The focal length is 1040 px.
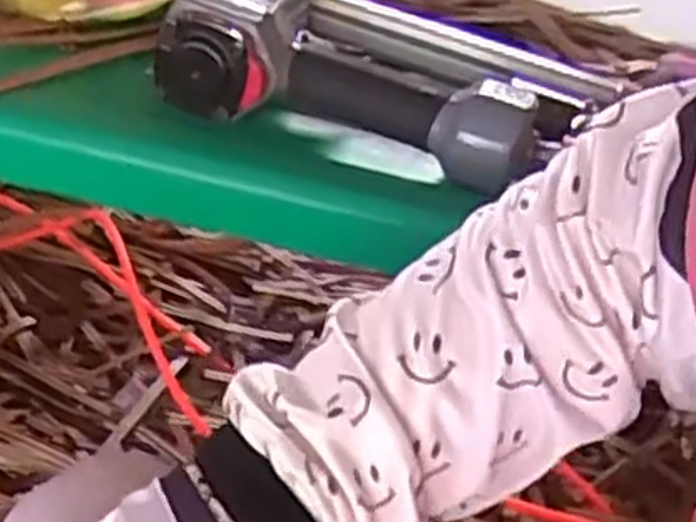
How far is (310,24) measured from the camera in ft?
2.061

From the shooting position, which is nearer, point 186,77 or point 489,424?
point 489,424

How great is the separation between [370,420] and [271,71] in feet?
0.874

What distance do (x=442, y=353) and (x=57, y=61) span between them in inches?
13.75

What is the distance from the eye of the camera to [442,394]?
336mm

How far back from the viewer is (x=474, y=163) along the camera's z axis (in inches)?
21.95

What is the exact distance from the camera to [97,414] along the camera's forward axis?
1.037 metres

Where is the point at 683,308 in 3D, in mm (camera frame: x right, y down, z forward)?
(94, 13, 310)

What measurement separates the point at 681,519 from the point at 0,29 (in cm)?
85.4

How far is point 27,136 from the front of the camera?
0.542m

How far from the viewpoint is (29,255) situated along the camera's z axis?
119.7 centimetres

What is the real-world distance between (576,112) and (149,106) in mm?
239

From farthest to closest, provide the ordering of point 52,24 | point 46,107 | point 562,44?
point 562,44, point 52,24, point 46,107

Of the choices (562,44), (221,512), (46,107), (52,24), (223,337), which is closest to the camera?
(221,512)

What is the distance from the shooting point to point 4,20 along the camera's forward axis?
588 mm

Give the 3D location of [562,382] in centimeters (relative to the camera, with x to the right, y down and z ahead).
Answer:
(6.7, 3.8, 34.0)

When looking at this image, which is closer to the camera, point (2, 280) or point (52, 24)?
point (52, 24)

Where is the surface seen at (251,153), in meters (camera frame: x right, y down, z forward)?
(-0.052, -0.058, 0.558)

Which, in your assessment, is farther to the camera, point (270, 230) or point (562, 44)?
point (562, 44)

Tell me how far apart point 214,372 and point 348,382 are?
2.575 feet

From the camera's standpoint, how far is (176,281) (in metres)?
1.208

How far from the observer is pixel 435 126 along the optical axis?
55.1cm

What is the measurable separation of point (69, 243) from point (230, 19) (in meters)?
0.676
